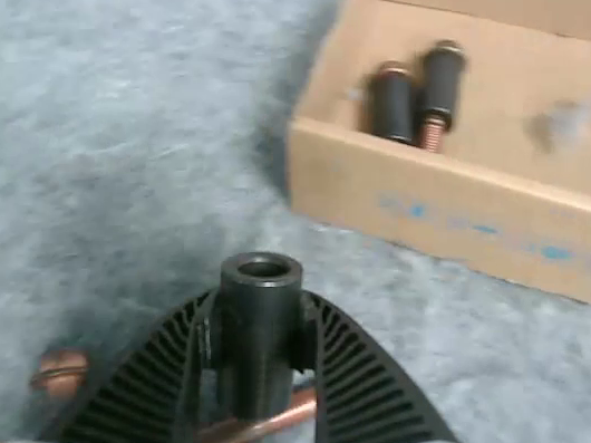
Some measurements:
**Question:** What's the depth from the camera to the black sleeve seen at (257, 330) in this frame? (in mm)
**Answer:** 114 millimetres

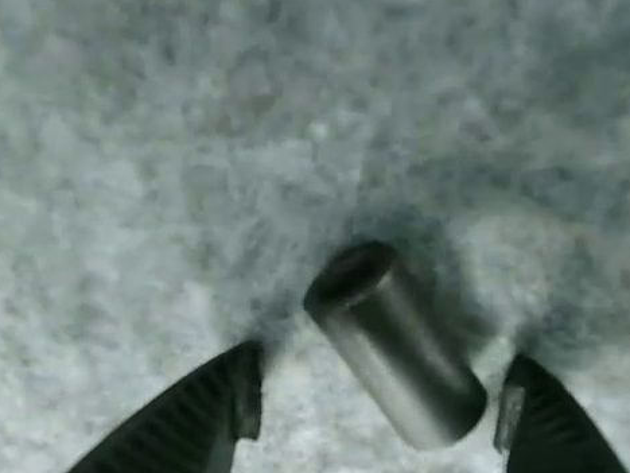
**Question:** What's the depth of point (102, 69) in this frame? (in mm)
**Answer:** 89 millimetres

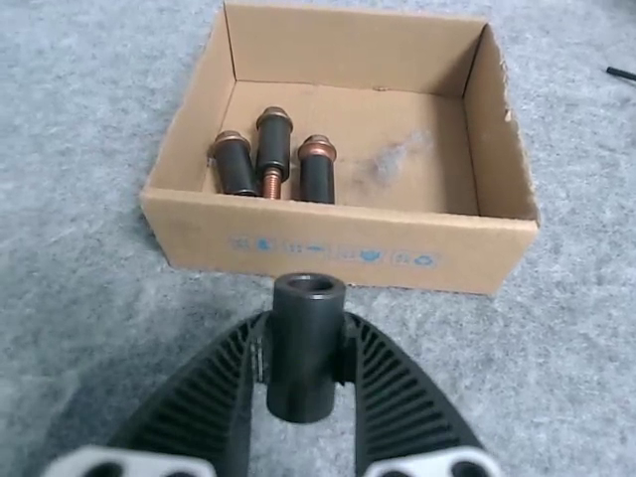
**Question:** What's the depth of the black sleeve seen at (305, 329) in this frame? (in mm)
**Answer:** 114 millimetres

